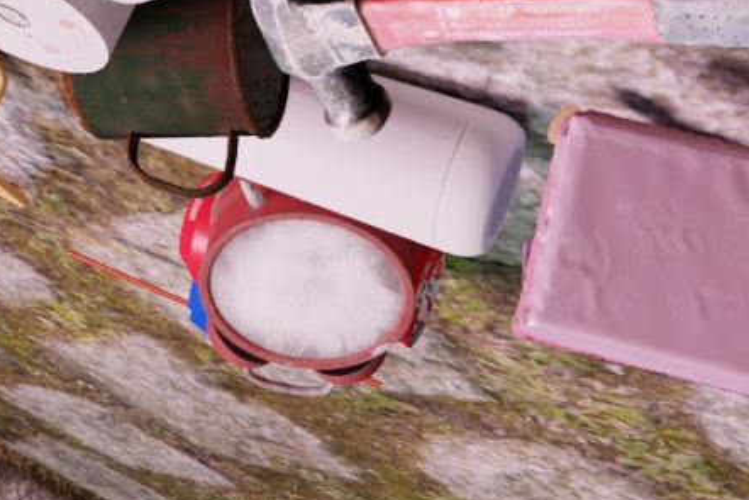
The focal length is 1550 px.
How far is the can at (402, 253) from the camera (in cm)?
89.8
